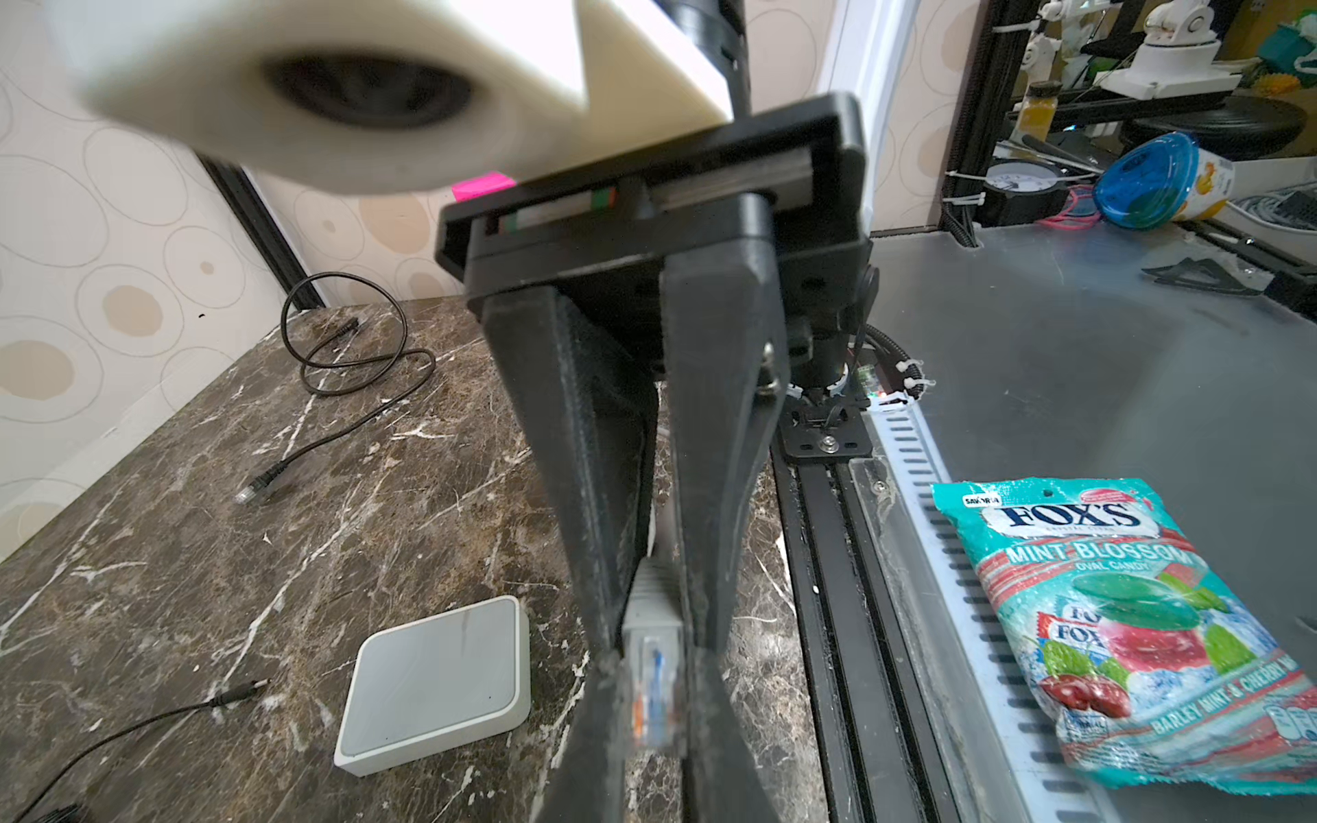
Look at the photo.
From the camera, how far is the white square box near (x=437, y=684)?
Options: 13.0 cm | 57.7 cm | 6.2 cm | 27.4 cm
27.4 cm
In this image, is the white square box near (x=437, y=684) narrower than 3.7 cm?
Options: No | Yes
No
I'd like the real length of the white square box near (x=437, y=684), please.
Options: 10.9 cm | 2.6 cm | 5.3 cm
10.9 cm
